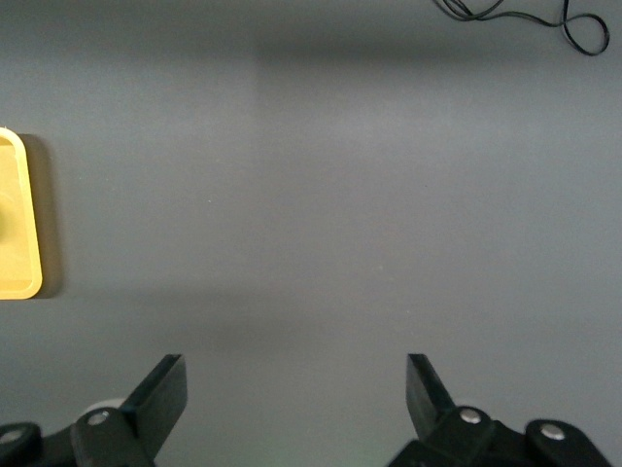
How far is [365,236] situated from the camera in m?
0.599

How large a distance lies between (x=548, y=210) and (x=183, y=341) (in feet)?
2.069

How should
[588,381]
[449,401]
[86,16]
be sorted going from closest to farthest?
[449,401] → [86,16] → [588,381]

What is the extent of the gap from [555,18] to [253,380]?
0.733 metres

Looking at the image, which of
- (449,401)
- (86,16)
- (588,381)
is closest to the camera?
(449,401)

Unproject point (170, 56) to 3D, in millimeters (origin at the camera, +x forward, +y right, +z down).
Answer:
(562, -215, -268)

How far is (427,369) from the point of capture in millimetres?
132

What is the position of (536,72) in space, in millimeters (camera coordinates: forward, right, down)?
(557, 334, -243)

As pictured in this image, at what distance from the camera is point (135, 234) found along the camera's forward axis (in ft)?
1.987

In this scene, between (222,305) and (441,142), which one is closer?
(441,142)

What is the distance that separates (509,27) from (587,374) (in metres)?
0.572

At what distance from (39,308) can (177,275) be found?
0.247 m

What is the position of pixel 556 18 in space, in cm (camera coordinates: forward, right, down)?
(54.5, 35.5, -31.6)

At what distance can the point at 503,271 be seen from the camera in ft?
1.981

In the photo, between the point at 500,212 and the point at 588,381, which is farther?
the point at 588,381

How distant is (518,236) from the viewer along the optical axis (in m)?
0.595

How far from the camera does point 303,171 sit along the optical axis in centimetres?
58.5

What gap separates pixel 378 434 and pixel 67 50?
799 millimetres

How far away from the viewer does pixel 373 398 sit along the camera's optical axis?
25.30 inches

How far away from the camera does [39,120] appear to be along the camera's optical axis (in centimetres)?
58.1

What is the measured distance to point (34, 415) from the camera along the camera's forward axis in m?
0.659

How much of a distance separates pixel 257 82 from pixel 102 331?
483mm
